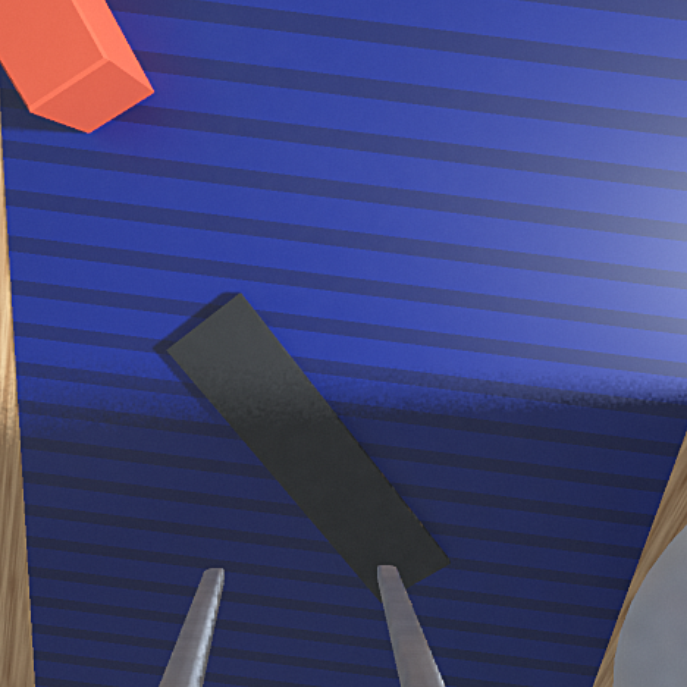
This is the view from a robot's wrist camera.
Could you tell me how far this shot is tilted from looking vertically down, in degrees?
14
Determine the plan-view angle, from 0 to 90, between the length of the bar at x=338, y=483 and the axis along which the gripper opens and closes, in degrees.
53
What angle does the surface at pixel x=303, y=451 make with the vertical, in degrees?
90
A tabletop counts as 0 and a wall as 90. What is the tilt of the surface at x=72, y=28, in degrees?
0
